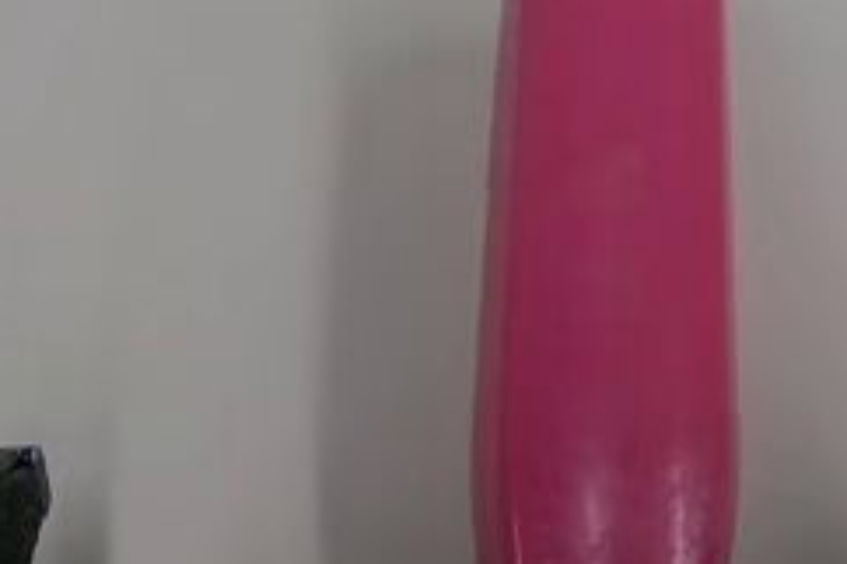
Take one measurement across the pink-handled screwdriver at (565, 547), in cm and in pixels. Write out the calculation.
Real size ≈ 1.8 cm
Opposite edges: (476, 547), (728, 549)
Size in the image = sqrt((728 - 476)^2 + (549 - 547)^2) = 252 px
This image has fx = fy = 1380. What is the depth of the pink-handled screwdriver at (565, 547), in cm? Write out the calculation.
Depth = focal length * real size / size in the image = 1380 * 1.8 / 252 = 9.9 cm
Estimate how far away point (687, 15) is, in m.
0.11
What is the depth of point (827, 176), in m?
0.12
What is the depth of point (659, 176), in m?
0.10
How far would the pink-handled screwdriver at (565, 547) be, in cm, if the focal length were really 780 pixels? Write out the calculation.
Depth = focal length * real size / size in the image = 780 * 1.8 / 252 = 5.6 cm
